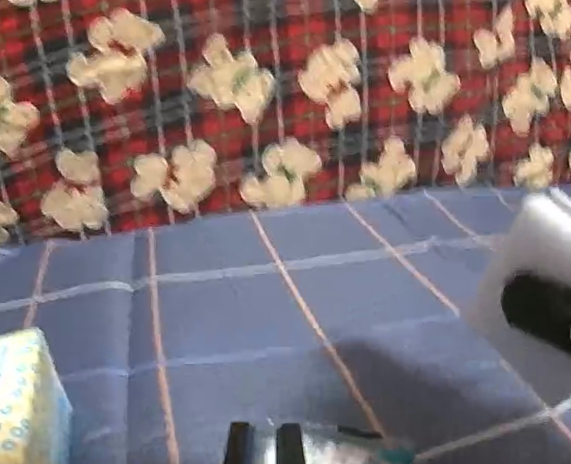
The surface at (383, 241) and the surface at (390, 337): which one is nearer to the camera? Return JSON. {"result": "surface at (390, 337)"}
Which is at a greater distance from the camera, the surface at (425, 395) or the surface at (182, 263)? Return JSON. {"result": "surface at (182, 263)"}
Estimate the distance between the camera and the surface at (473, 218). (Unit: inches) Return JSON. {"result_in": 16.6}
Which has the lower depth value, the surface at (79, 385) or the surface at (44, 445)? Return JSON. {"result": "surface at (44, 445)"}
Find the distance between the surface at (425, 395) and the surface at (383, 241). (Unit: inches) Return JSON. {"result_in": 6.9}
